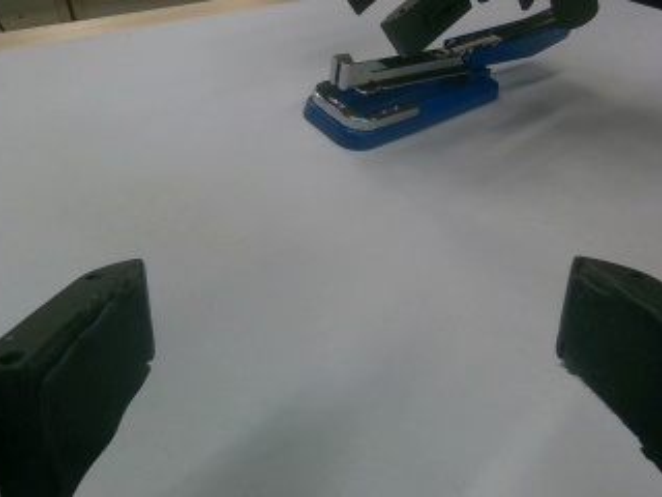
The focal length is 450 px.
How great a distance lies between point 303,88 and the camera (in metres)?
0.30

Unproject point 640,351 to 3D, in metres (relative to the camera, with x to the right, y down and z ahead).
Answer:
(0.048, 0.016, 0.072)

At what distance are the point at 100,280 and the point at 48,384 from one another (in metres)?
0.03

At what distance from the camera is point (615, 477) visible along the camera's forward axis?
141 millimetres

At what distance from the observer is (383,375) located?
6.20 inches

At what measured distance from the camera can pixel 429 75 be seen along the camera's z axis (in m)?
0.28

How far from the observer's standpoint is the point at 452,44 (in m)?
0.29

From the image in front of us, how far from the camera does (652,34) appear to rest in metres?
0.44

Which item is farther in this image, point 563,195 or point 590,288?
point 563,195

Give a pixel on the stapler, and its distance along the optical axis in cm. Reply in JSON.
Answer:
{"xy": [402, 88], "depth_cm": 27.2}

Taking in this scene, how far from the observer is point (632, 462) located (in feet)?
0.48

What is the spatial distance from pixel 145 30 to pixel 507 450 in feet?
1.22

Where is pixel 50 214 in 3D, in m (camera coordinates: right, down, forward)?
(-0.127, -0.016, 0.197)

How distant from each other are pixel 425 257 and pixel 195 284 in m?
0.10

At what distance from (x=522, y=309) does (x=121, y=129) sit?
0.744 feet

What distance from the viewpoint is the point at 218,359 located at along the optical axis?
0.15 metres

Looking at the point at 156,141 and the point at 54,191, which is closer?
the point at 54,191

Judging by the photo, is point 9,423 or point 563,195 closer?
point 9,423
